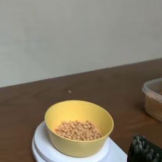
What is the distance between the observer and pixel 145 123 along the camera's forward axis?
50.0 centimetres

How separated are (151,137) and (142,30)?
55.6 centimetres

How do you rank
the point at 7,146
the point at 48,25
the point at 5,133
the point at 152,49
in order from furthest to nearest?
the point at 152,49 → the point at 48,25 → the point at 5,133 → the point at 7,146

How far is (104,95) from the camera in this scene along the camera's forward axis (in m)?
0.62

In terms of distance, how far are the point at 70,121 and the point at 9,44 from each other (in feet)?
1.07

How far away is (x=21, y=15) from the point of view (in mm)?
563

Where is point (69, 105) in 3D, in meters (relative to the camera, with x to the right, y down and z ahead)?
(-0.024, 0.048, 0.396)

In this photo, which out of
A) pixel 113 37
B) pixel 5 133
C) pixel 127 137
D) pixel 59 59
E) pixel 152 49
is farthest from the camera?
pixel 152 49

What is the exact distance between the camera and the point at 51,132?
1.014 ft

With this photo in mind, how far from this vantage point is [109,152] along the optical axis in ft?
1.20

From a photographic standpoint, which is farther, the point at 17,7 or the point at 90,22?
the point at 90,22

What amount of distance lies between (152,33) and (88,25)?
1.164 feet

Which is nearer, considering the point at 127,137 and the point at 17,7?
the point at 127,137

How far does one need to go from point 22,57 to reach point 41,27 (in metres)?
0.11

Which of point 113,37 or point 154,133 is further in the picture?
point 113,37

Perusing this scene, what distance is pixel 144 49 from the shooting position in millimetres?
935

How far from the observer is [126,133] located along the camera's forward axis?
457 millimetres

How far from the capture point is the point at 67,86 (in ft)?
2.13

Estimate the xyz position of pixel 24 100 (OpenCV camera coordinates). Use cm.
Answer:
(-16.0, 5.7, 54.1)

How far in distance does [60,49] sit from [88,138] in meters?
0.40

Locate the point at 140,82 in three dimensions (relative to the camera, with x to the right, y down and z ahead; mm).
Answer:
(206, 6, 730)

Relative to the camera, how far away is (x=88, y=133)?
0.36m

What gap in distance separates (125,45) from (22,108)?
53.3 centimetres
